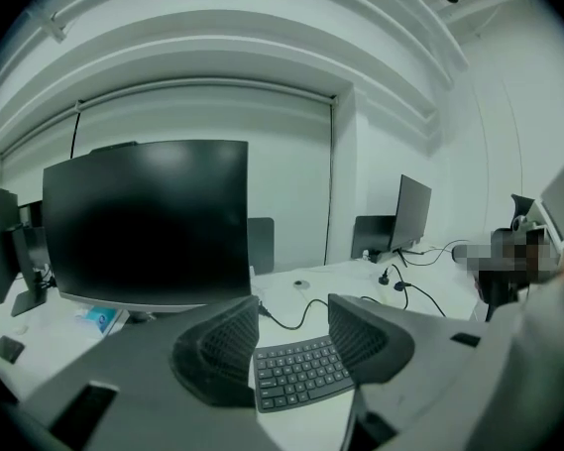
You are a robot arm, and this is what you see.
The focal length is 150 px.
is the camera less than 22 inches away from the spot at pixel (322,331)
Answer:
yep
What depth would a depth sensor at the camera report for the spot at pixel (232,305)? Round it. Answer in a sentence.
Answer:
The camera depth at the spot at pixel (232,305) is 3 inches.
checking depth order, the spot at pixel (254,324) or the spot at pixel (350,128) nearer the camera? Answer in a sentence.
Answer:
From the camera's viewpoint, the closer of the spot at pixel (254,324) and the spot at pixel (350,128) is the spot at pixel (254,324).
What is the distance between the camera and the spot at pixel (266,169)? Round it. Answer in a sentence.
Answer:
Seen from the camera, the spot at pixel (266,169) lies at a depth of 31 inches.
